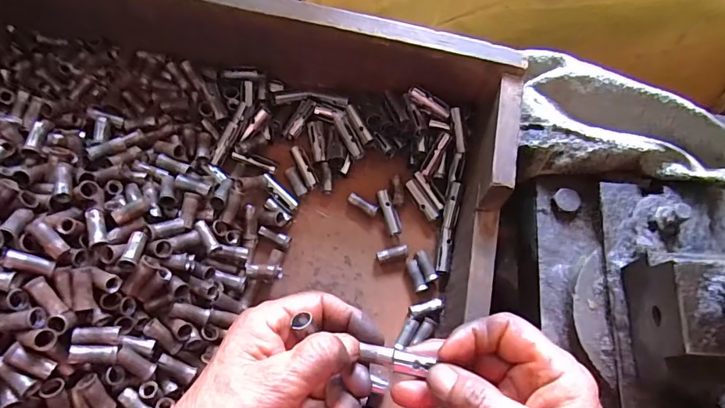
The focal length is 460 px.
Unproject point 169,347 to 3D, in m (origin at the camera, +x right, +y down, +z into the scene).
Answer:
(-0.124, 0.092, 0.293)

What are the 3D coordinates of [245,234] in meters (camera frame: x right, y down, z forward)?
(-0.088, 0.023, 0.347)

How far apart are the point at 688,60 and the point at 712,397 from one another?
1.389ft

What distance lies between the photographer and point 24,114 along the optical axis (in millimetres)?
337

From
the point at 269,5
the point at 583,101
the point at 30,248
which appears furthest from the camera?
the point at 583,101

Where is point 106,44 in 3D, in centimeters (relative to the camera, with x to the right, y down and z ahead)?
(-21.3, -13.3, 38.2)

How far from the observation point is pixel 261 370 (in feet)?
0.731

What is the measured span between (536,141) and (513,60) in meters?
0.064

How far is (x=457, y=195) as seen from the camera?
1.194 ft

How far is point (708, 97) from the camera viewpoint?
1.849 ft

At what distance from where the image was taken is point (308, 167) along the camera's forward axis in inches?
14.57

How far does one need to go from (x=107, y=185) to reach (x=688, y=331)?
36.2 centimetres

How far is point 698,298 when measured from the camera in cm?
24.6

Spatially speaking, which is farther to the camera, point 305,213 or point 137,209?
point 305,213

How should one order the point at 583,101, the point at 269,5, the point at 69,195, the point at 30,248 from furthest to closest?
the point at 583,101, the point at 269,5, the point at 69,195, the point at 30,248

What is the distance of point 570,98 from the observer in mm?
361

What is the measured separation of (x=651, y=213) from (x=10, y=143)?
1.437ft

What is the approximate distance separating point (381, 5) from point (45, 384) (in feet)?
1.435

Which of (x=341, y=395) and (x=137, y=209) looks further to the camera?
(x=137, y=209)

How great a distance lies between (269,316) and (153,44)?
0.896ft

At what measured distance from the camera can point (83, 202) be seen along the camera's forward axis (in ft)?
0.988

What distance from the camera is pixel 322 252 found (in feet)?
1.182

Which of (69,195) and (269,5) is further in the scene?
(269,5)
